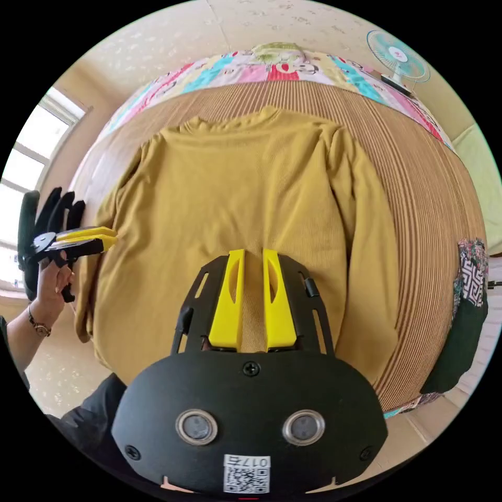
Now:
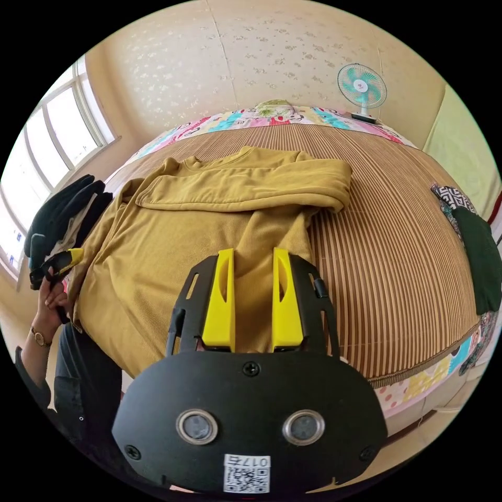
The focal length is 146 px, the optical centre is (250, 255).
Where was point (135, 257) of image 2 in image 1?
[126, 328]
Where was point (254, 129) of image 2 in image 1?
[244, 86]
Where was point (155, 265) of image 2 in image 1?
[146, 345]
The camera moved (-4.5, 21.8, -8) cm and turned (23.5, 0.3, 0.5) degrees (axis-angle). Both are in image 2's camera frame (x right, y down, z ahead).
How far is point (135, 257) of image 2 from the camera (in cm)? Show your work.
In image 1: (126, 328)
Lens distortion: too large to triangulate
Depth ≈ 21.3 cm
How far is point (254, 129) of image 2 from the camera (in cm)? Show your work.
In image 1: (244, 86)
Lens distortion: too large to triangulate
Depth ≈ 54.1 cm
